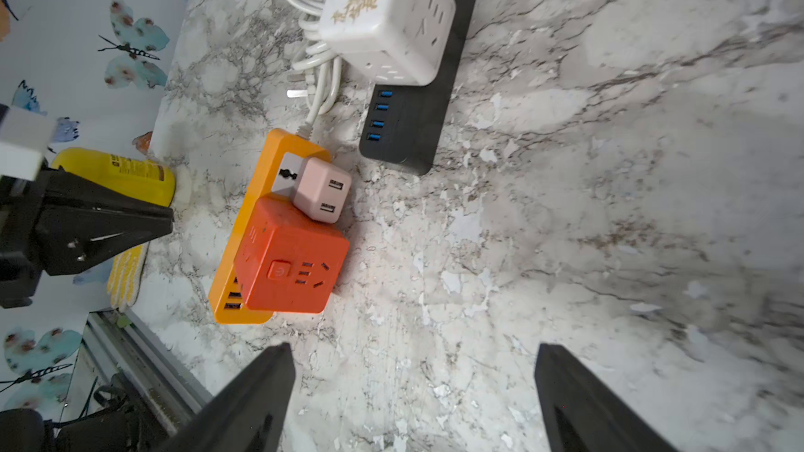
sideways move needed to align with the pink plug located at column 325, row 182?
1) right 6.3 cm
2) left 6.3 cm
2) left 6.3 cm
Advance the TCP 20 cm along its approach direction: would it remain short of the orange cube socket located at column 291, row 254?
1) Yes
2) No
2) No
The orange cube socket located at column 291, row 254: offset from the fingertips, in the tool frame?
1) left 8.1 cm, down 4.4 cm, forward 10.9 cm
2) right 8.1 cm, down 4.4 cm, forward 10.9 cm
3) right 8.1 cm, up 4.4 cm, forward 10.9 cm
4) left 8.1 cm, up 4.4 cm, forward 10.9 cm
1) left 8.1 cm, down 4.4 cm, forward 10.9 cm
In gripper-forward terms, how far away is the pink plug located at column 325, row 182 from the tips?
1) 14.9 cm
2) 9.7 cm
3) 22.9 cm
1) 14.9 cm
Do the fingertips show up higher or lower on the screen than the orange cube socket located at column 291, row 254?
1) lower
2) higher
1) lower
